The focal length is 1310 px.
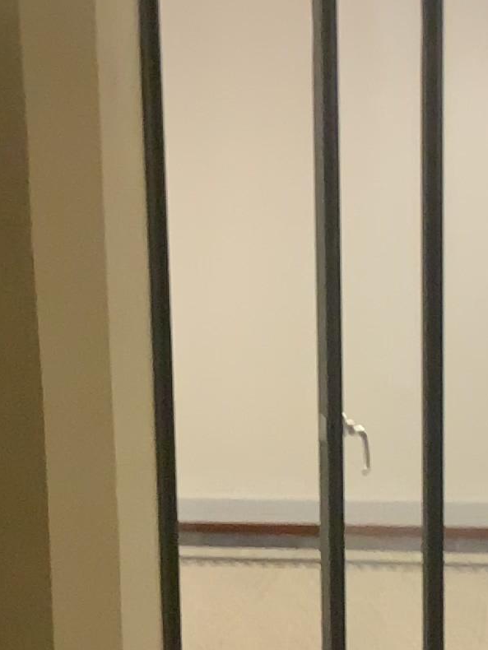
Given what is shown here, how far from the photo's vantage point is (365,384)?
3478 mm

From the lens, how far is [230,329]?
2919 mm

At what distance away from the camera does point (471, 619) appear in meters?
4.04

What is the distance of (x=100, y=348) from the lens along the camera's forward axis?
2621mm

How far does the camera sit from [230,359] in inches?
115

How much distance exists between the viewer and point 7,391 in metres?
2.55

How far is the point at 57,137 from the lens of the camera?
8.46ft

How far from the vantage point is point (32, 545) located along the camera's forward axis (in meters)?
2.57
